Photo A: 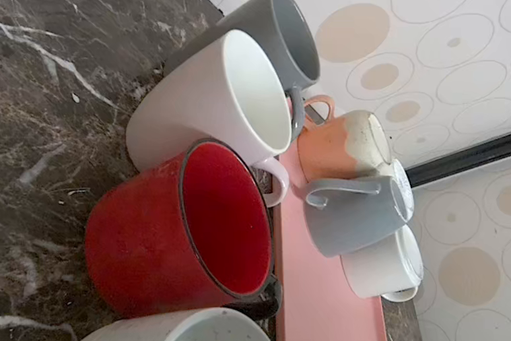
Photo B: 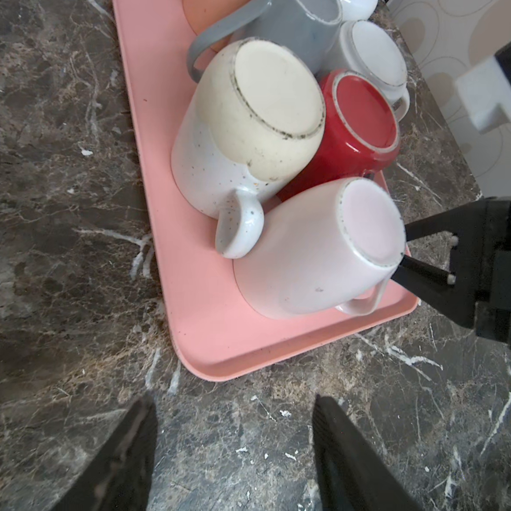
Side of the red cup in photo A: left.
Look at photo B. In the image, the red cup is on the right.
